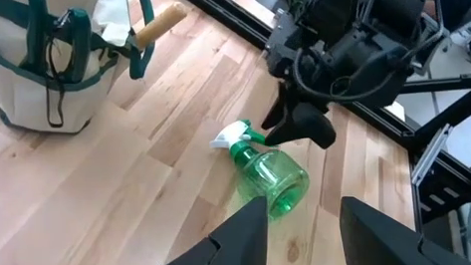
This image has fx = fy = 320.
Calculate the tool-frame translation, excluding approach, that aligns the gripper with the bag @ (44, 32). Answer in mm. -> Go 204 mm to the left and 65 mm up.
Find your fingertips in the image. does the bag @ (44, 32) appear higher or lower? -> In the image, the bag @ (44, 32) appears higher than the fingertips.
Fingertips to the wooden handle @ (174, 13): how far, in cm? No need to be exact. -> 29 cm from the fingertips.
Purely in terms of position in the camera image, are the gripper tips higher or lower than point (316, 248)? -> The gripper tips are higher in the camera image.
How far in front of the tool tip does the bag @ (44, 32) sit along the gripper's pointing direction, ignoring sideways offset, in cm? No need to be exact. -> Around 19 cm forward.
